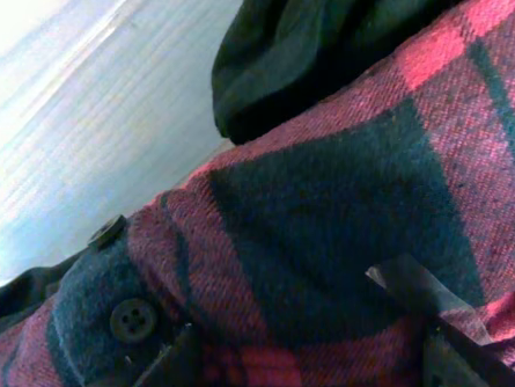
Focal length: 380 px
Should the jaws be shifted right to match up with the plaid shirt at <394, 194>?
Yes.
